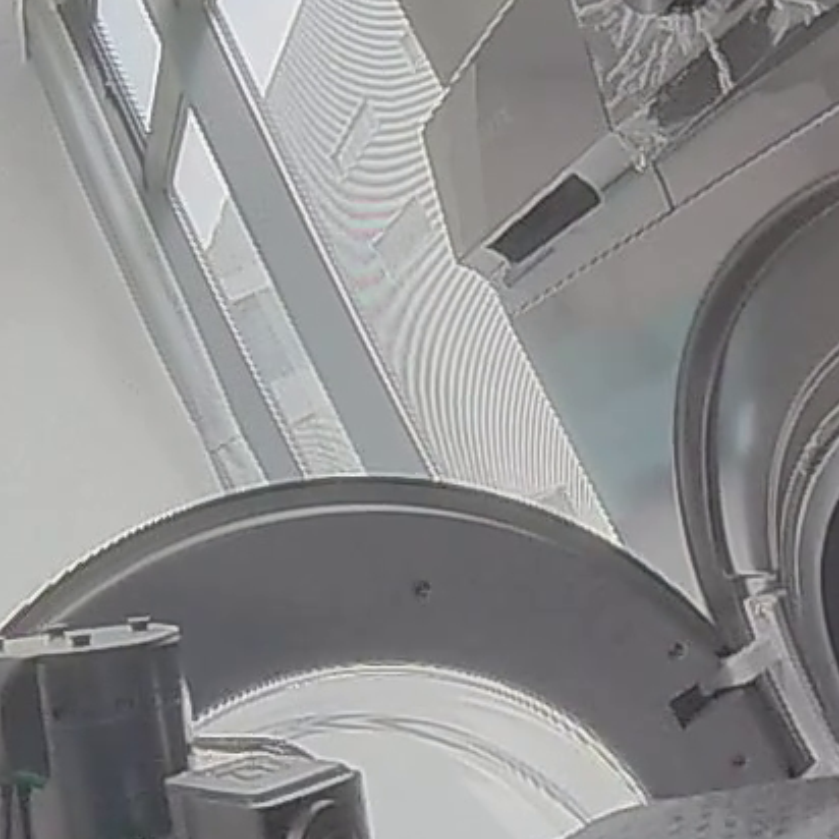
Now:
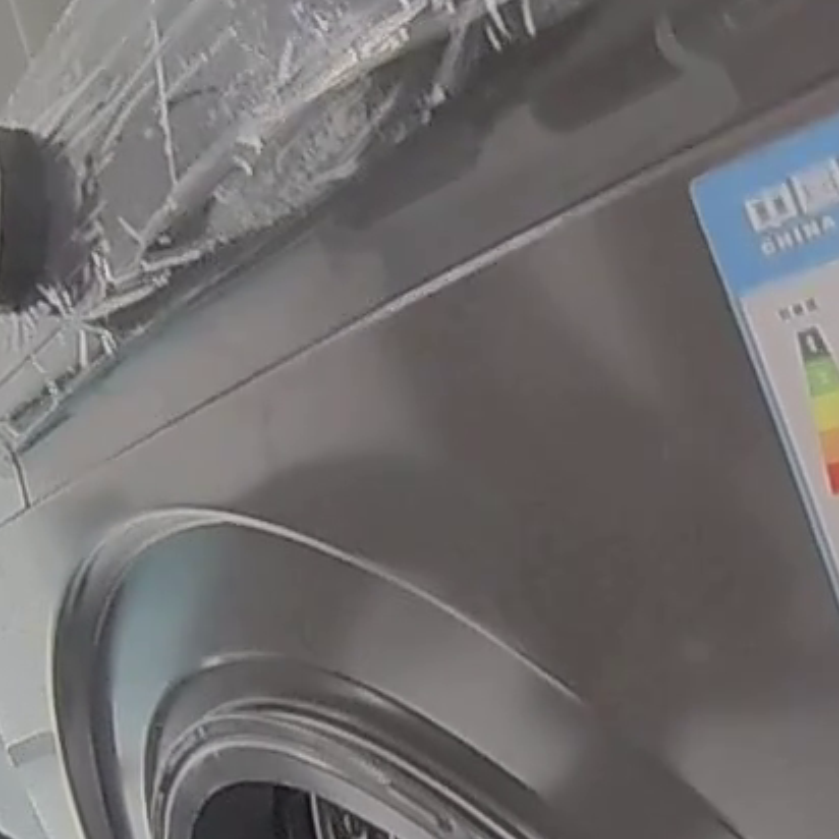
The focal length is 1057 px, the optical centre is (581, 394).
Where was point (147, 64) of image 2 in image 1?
out of view
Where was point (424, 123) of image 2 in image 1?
out of view
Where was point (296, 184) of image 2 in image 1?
out of view
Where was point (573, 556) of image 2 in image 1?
out of view
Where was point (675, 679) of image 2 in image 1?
out of view
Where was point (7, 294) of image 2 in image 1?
out of view
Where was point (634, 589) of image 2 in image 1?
out of view
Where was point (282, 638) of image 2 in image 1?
out of view
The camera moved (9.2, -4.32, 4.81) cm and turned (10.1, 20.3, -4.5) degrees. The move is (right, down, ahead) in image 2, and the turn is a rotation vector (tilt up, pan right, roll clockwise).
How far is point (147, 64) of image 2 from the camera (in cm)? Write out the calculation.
Match in image 1: out of view, so can't triangulate
Depth by eye: about 23.5 cm
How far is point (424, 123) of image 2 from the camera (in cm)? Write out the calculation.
Match in image 1: out of view, so can't triangulate
Depth by eye: about 18.0 cm
